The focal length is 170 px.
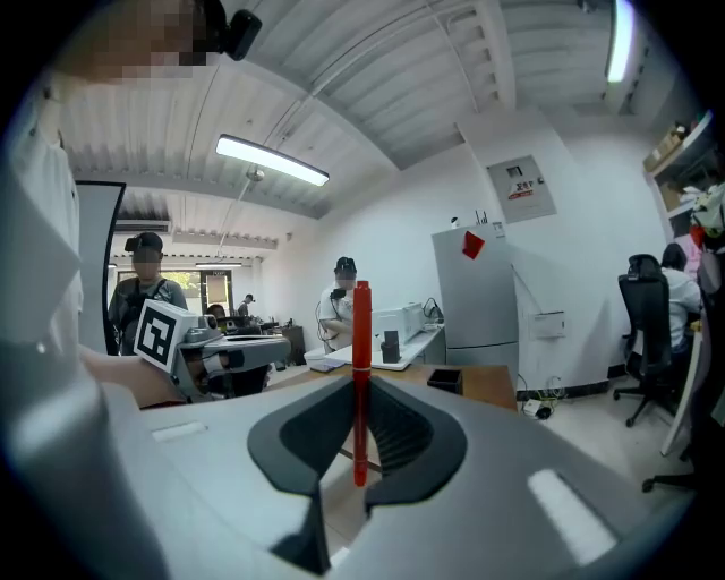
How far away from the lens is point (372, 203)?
2.23 meters

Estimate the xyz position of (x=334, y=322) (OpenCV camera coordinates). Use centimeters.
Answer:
(-26.1, 28.4, 148.0)

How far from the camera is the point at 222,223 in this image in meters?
2.56

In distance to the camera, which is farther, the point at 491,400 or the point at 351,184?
the point at 351,184

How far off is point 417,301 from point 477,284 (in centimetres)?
92.8

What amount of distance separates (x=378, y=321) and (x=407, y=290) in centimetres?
86.9

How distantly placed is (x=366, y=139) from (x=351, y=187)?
103.2 centimetres

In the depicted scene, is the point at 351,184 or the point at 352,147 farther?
the point at 351,184

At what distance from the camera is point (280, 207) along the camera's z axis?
2.36 meters

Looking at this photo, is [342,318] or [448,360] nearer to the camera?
[448,360]

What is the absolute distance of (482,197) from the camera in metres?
1.41

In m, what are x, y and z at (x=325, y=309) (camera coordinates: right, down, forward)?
(-0.352, 0.180, 1.530)

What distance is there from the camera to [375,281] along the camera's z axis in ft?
7.41

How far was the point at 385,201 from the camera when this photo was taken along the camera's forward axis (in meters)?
2.11

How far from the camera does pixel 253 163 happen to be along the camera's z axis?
155.3 cm

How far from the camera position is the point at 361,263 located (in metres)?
2.38

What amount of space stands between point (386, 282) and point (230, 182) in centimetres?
252.0

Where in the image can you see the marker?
(360, 381)
